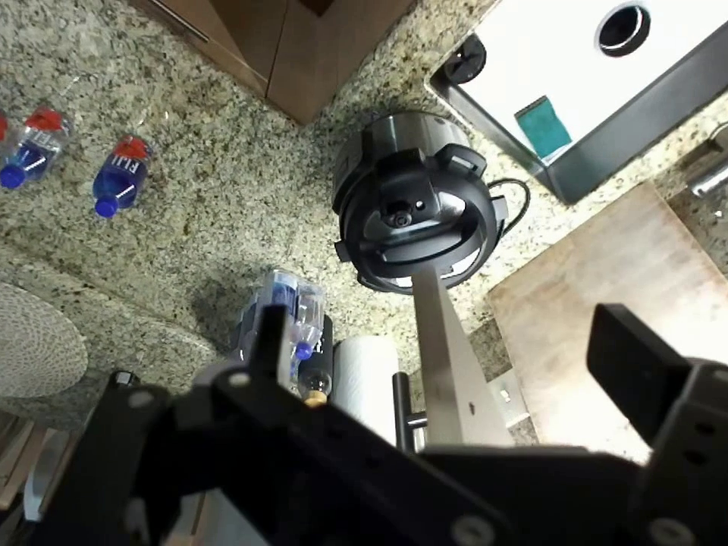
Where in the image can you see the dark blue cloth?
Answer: not visible
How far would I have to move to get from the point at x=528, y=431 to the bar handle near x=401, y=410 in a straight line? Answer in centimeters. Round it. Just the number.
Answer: 30
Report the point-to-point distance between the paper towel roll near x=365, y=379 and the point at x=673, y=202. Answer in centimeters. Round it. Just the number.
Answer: 70
